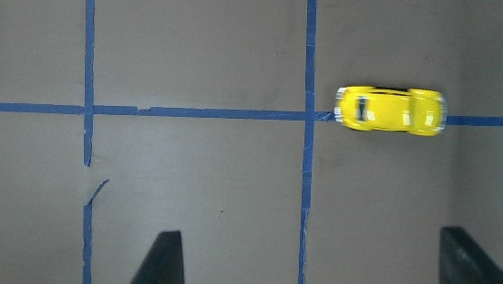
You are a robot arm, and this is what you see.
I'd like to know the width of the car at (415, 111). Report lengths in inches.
1.7 in
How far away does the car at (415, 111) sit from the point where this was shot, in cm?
42.9 cm
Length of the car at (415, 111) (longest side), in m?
0.116 m
